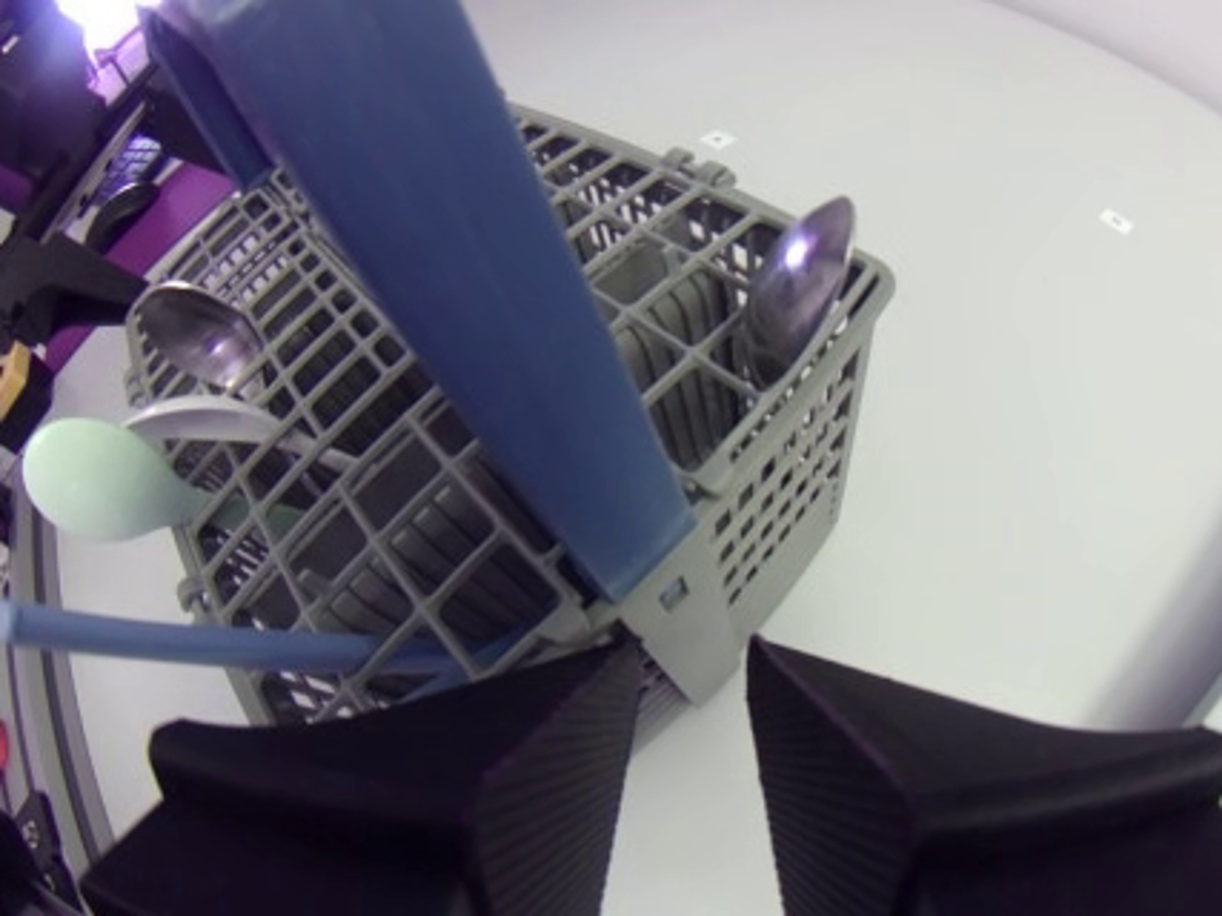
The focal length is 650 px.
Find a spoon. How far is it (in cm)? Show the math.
Position in the image: (799, 276)
Endpoints: (759, 266), (828, 308)
Span in the image = √((828 − 759)² + (308 − 266)²) = 81 px
Real span ≈ 1.4 cm
Depth = focal length × real span ÷ span in the image = 650 × 1.4 ÷ 81 = 11.2 cm
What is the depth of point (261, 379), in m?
0.137
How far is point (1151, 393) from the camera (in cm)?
23.4
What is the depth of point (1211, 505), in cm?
20.6
